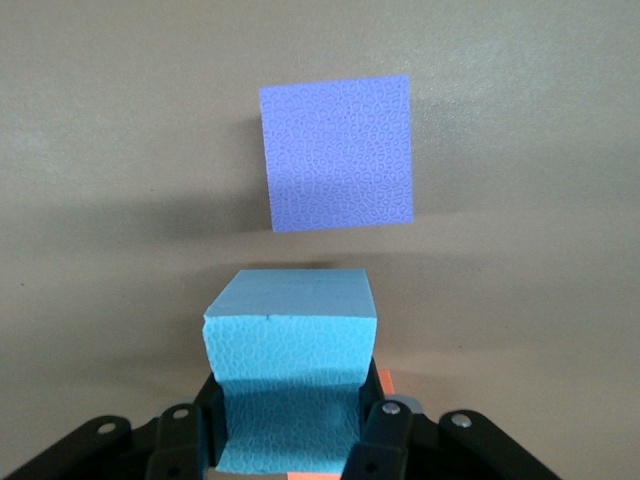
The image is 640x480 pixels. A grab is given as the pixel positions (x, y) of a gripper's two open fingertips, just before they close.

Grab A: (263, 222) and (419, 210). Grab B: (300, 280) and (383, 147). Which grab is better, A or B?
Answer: A

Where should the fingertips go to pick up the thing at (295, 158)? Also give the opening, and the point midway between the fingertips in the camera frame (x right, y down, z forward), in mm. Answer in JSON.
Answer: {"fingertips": [[252, 159], [424, 153]], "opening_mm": 79, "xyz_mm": [7, -39, 178]}

